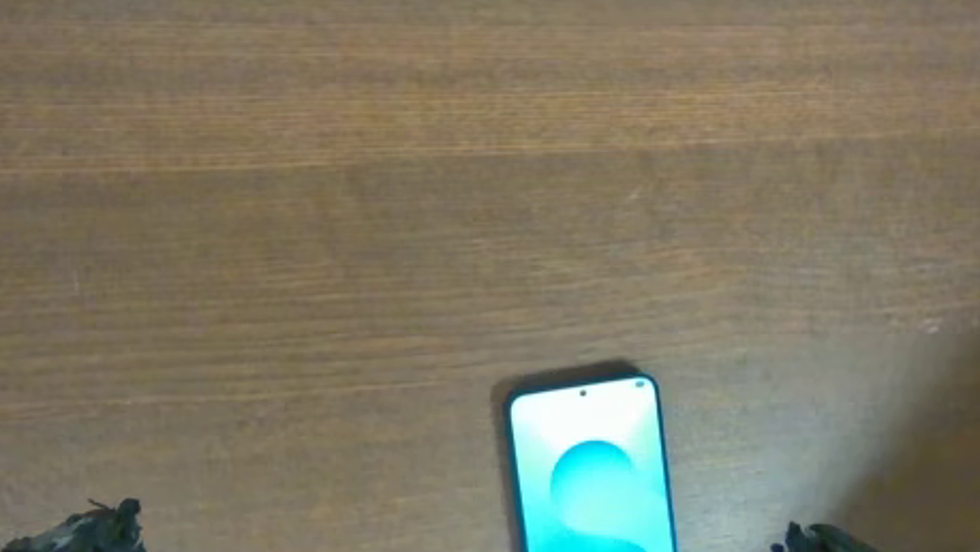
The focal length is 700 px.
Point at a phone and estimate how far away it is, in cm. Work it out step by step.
Location: (589, 458)
Edge pixels: (526, 547), (672, 530)
Size in the image = sqrt((672 - 526)^2 + (547 - 530)^2) = 147 px
Actual size ≈ 7.3 cm
Distance = focal length * actual size / size in the image = 700 * 7.3 / 147 = 34.8 cm
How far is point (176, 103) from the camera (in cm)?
30.7
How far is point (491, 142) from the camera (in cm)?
33.1
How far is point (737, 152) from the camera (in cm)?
35.2
